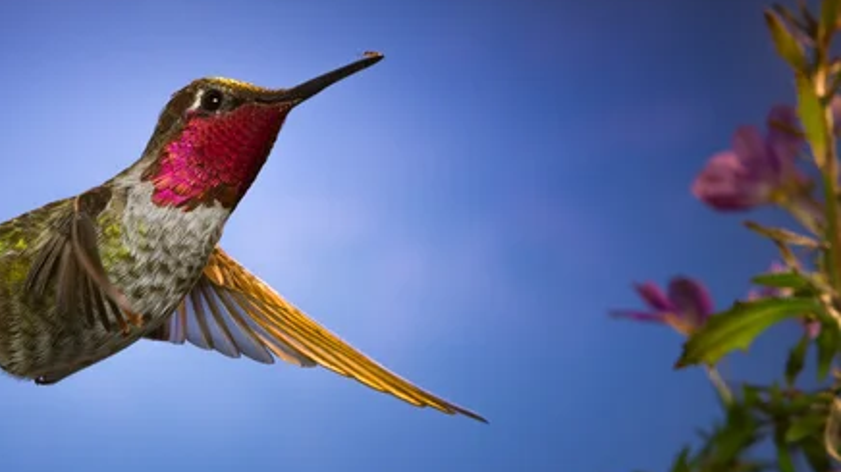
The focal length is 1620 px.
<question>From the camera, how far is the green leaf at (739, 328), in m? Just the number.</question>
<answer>0.239</answer>
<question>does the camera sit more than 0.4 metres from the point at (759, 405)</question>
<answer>no</answer>
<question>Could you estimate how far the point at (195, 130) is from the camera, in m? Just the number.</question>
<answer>0.226</answer>
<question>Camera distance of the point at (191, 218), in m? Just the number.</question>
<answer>0.222</answer>
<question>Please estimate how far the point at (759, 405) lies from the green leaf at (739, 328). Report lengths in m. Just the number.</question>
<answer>0.032</answer>
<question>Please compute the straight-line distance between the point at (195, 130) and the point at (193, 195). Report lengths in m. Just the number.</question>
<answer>0.010</answer>
